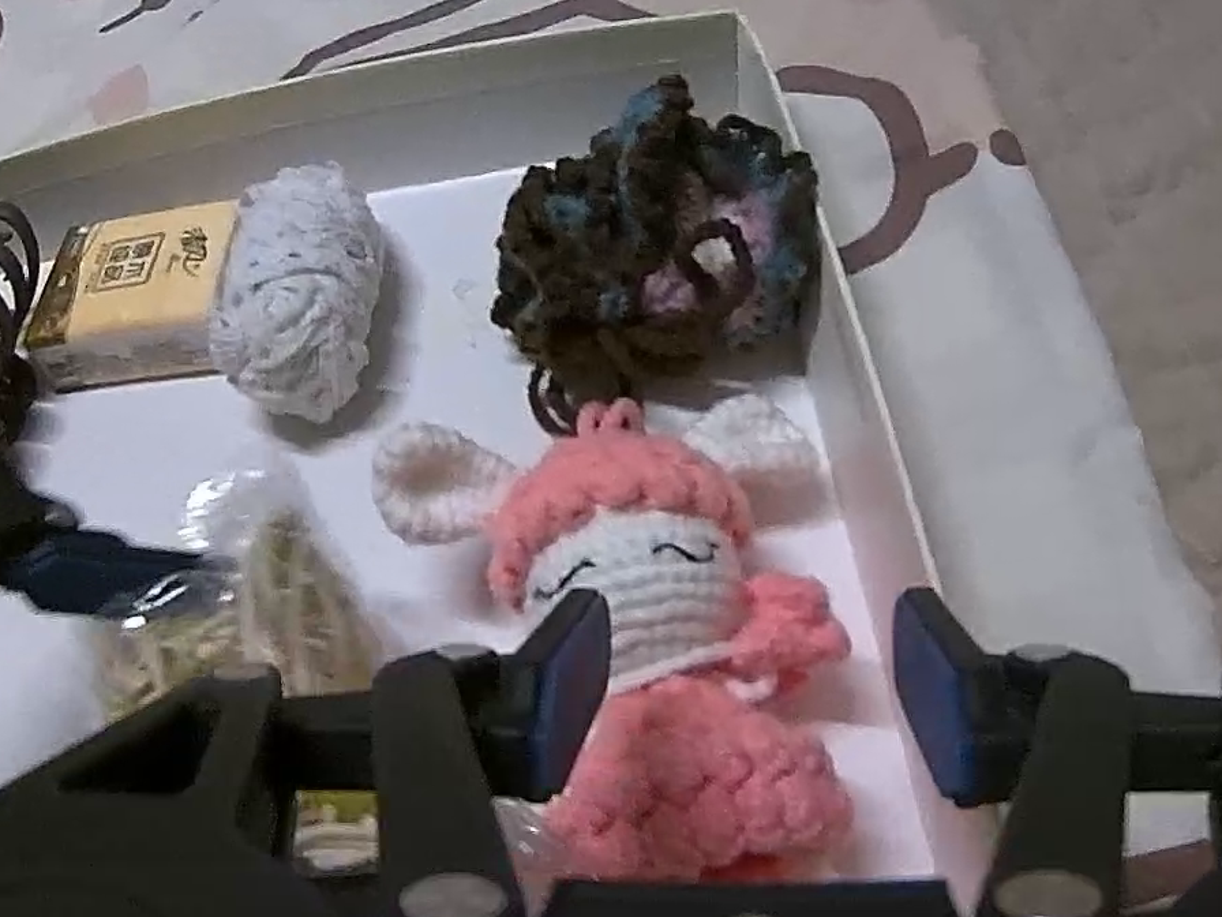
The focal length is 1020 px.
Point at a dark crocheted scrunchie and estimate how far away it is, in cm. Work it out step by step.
Pixel: (658, 244)
Endpoints: (493, 300), (816, 174)
Apparent size = sqrt((816 - 493)^2 + (300 - 174)^2) = 347 px
Actual size ≈ 9.2 cm
Depth = focal length * actual size / apparent size = 1020 * 9.2 / 347 = 27.0 cm
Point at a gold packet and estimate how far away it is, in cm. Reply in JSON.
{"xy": [126, 285], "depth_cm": 26.8}
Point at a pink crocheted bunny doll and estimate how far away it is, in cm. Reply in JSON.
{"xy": [685, 640], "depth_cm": 19.5}
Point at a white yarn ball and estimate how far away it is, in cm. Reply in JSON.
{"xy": [303, 285], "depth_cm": 25.2}
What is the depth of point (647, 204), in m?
0.249
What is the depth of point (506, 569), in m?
0.207
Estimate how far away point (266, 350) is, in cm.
24.3
